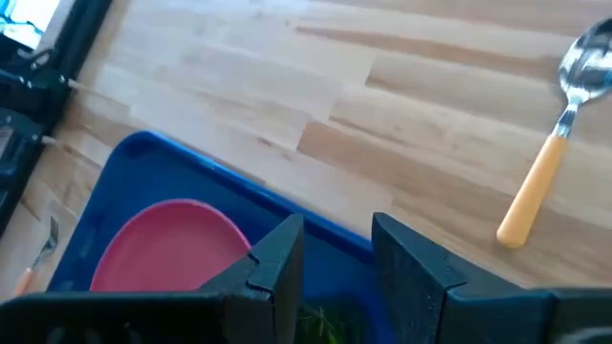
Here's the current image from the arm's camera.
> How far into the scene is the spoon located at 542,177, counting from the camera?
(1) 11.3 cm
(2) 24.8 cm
(2)
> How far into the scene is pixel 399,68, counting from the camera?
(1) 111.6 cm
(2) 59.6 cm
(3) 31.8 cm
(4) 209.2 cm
(3)
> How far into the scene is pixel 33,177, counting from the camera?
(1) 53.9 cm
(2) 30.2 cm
(1)
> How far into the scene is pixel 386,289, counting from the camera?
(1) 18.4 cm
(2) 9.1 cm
(2)
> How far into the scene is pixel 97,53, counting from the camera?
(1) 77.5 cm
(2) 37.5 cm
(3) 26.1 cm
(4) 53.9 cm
(4)
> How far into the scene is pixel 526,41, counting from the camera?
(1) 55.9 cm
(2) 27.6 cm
(2)
